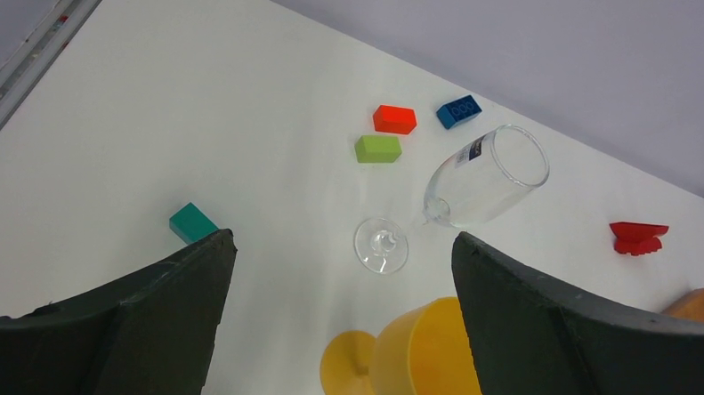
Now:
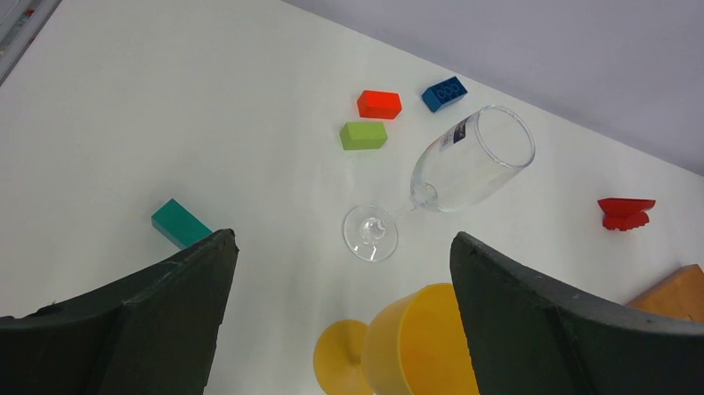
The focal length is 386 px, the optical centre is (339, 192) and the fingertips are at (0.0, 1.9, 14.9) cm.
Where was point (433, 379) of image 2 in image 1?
[441, 392]
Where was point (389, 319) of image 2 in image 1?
[398, 330]
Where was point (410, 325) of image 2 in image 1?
[420, 337]
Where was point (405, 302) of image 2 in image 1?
[415, 313]
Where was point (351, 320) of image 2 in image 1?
[358, 331]
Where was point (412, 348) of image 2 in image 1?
[421, 361]
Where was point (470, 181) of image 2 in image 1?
[484, 198]
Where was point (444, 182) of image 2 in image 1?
[458, 198]
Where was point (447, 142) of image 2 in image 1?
[462, 159]
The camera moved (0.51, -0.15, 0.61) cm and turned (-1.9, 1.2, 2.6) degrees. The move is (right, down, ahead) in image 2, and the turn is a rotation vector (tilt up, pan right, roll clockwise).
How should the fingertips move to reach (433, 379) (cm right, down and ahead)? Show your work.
Same point in image 1: (441, 392)
Lens distortion: small
Without the rotation = (441, 392) rotated by (1.9, -1.2, -2.6) degrees = (439, 370)
Disparity in y = 370 − 379 = -9 px, too small to triangulate
Depth by eye ≈ 23.2 cm
Right of the camera ≈ 5.8 cm
Down from the camera ≈ 11.4 cm
From the fingertips = (right, down, depth) − fingertips = (5.8, 11.4, 23.2) − (0.0, 1.9, 14.9) = (5.8, 9.5, 8.3) cm
Between the fingers? no
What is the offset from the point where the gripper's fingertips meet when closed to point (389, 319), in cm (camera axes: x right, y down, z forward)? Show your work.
Same point in image 1: (398, 330)
Lens distortion: small
Without the rotation = (398, 330) rotated by (1.9, -1.2, -2.6) degrees = (395, 313)
Disparity in x = 395 − 389 = 6 px, too small to triangulate
Depth by eye ≈ 24.2 cm
Right of the camera ≈ 3.2 cm
Down from the camera ≈ 8.1 cm
From the fingertips = (right, down, depth) − fingertips = (3.2, 8.1, 24.2) − (0.0, 1.9, 14.9) = (3.2, 6.2, 9.3) cm
Between the fingers? no
